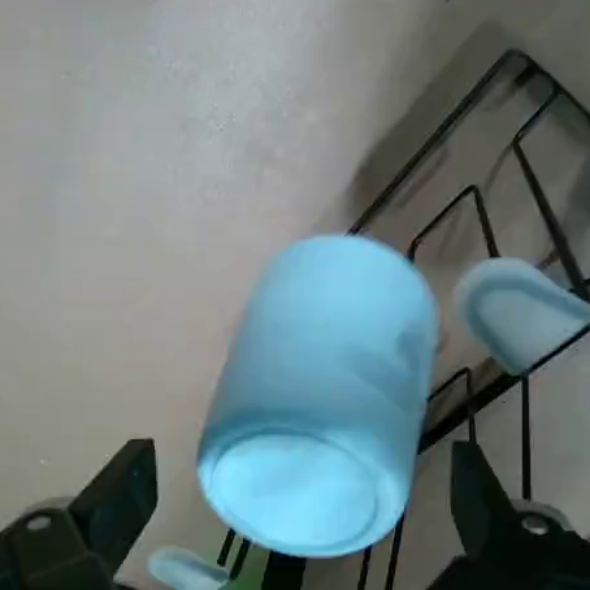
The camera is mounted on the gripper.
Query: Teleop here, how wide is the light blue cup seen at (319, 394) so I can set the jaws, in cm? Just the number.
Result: 5.9
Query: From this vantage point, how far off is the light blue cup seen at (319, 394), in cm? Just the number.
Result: 12.6
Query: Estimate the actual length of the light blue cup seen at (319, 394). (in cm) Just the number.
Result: 9.7
